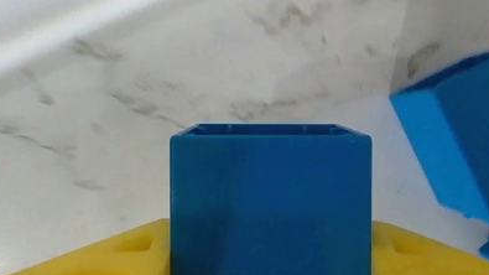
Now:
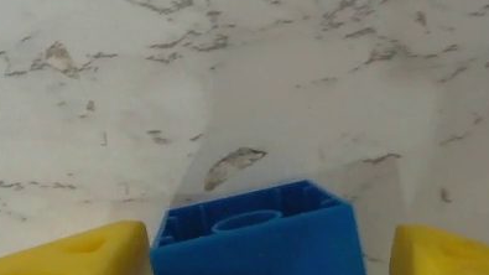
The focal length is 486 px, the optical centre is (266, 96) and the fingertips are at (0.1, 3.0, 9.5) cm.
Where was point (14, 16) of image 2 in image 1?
out of view
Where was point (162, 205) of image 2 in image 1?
[384, 92]
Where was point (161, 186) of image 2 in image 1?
[379, 81]
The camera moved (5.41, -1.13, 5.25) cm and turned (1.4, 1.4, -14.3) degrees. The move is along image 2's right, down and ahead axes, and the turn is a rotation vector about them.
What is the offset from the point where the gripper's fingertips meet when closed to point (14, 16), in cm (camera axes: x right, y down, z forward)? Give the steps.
Match in image 1: out of view, so can't triangulate
Depth ≈ 10.0 cm
Right of the camera = (x - centre x) × depth / focal length = (14 - 266) × 10.0 / 486 = -5.2 cm
Down from the camera = (y - centre y) × depth / focal length = (16 - 96) × 10.0 / 486 = -1.6 cm
Offset = (right, down, depth) - fingertips = (-5.2, -1.6, 10.0) - (0.1, 3.0, 9.5) = (-5.3, -4.6, 0.5) cm
Would the fingertips close on that exact spot? no
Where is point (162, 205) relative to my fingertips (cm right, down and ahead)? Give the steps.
Match in image 1: (384, 92)
Lens distortion: small
Without the rotation = (384, 92) rotated by (-1.4, -1.4, 14.3) degrees = (368, 131)
Disparity in x = 368 - 162 = 206 px
Pixels from centre = 368 - 266 = 102 px
Depth = (focal length × move right - pixels from centre × move ahead) / disparity = (486 × 5.41 - 102 × 5.25) / 206 = (2629.26 - 535.5) / 206 = 2093.76 / 206 = 10.2 cm
Right of the camera = (x - centre x) × depth / focal length = (162 - 266) × 10.2 / 486 = -2.2 cm
Down from the camera = (y - centre y) × depth / focal length = (205 - 96) × 10.2 / 486 = 2.3 cm
Offset = (right, down, depth) - fingertips = (-2.2, 2.3, 10.2) - (0.1, 3.0, 9.5) = (-2.3, -0.7, 0.7) cm
Would the fingertips close on that exact spot? maybe
